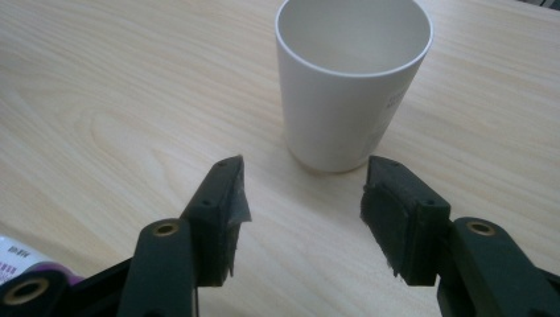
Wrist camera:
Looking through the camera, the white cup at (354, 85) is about 126 mm away.
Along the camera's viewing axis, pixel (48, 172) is 219 mm out.
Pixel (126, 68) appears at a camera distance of 272 mm.
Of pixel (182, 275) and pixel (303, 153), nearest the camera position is pixel (182, 275).
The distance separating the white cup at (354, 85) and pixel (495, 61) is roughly 218 mm.
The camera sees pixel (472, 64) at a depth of 258 mm.
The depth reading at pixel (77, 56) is 284 mm.
